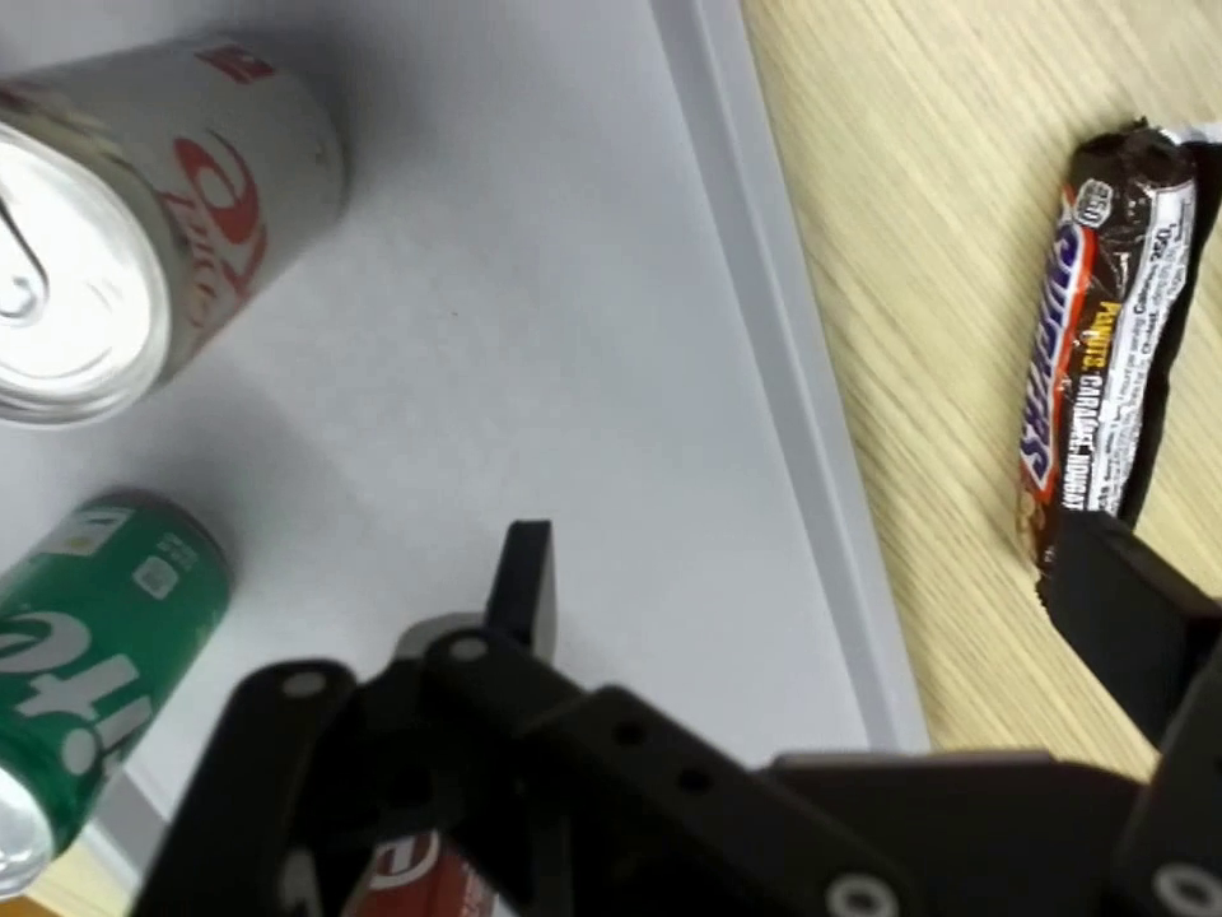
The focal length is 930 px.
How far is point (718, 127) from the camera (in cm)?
23.0
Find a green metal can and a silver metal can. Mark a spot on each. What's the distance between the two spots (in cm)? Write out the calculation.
Green metal can: at (50, 689), depth ≈ 22.1 cm
Silver metal can: at (126, 217), depth ≈ 14.6 cm
Gap across the image ≈ 11.1 cm
Depth gap = 22.1 − 14.6 = 7.5 cm
Total distance = √(gap across the image² + depth gap²) = √(11.1² + 7.5²) = 13.4 cm
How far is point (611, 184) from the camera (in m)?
0.246
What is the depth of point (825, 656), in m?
0.318
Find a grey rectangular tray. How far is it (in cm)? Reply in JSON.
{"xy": [570, 357], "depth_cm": 26.9}
